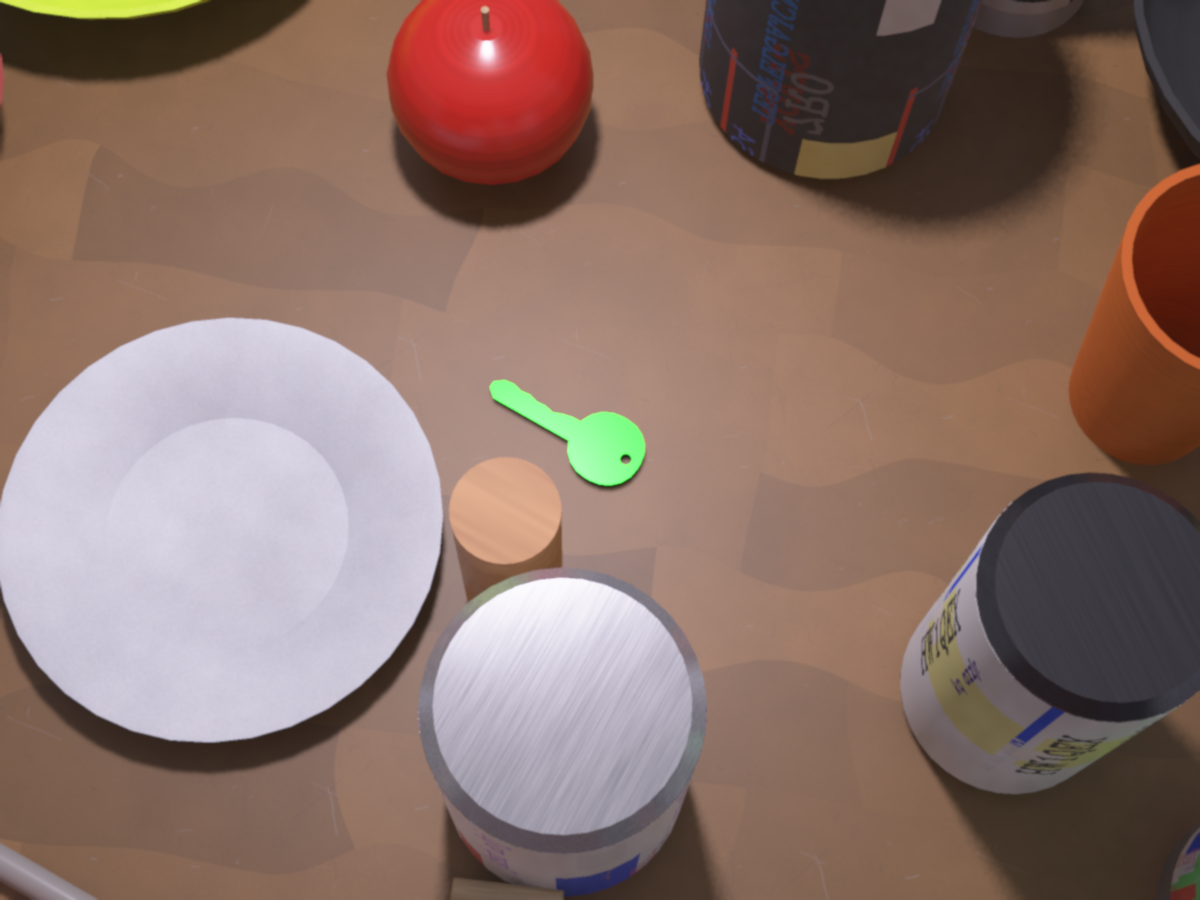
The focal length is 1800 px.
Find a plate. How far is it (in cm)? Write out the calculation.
Location: (219, 530)
Edges: (221, 319), (221, 740)
Size in the image = 740 - 319 = 421 px
True size ≈ 14.0 cm
Depth = focal length * true size / size in the image = 1800 * 14.0 / 421 = 59.9 cm
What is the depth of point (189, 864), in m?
0.55
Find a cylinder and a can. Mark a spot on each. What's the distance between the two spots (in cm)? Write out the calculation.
Cylinder: pixel (505, 523), depth ≈ 49.6 cm
Can: pixel (563, 727), depth ≈ 45.6 cm
Gap across the image ≈ 5.3 cm
Depth gap = 49.6 - 45.6 = 4.0 cm
Distance = sqrt(gap across the image^2 + depth gap^2) = sqrt(5.3^2 + 4.0^2) = 6.6 cm
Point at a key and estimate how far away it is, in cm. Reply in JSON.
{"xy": [584, 438], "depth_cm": 59.6}
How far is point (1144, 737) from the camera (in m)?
0.57
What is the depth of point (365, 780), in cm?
56.0
